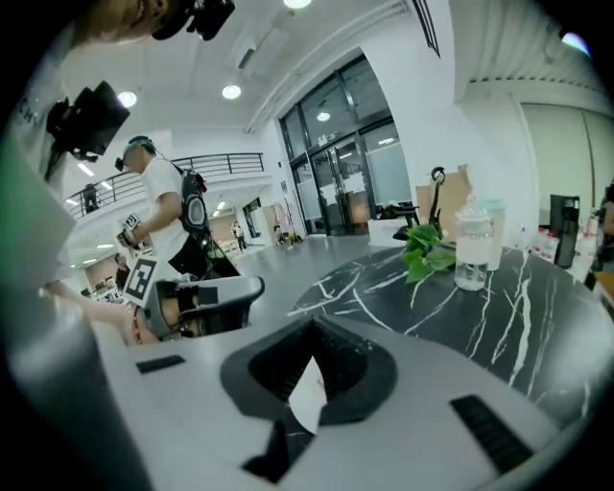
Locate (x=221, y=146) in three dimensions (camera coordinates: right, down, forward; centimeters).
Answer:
(-322.5, -350.0, 415.8)

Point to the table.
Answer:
(480, 308)

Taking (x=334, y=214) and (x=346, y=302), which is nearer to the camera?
(x=346, y=302)

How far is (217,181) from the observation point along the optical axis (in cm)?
408.6

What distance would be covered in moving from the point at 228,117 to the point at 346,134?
448.6 centimetres

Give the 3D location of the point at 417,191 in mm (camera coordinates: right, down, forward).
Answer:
(1992, -964, 2247)

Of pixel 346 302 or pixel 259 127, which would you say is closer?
pixel 346 302

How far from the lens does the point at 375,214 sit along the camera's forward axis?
11.083 feet

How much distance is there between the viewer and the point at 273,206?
4875 mm

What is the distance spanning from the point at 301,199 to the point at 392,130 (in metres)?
3.459

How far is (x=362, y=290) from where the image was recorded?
1.227ft

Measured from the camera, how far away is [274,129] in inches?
168.46

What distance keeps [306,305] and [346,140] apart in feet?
13.450

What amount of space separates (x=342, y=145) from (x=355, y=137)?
0.396 meters

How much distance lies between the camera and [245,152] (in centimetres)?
471.1

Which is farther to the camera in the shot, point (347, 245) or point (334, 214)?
point (334, 214)

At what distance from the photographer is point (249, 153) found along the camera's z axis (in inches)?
189.55

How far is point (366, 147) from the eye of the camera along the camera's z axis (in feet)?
9.759
